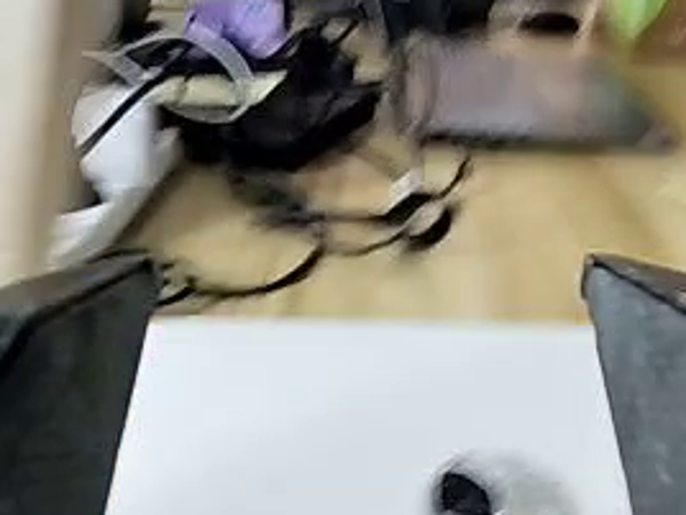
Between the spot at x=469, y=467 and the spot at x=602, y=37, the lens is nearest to the spot at x=469, y=467.
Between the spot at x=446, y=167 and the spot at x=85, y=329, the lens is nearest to the spot at x=85, y=329.
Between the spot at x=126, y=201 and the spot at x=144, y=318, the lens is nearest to the spot at x=144, y=318.
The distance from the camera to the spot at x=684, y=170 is 64.0 cm.
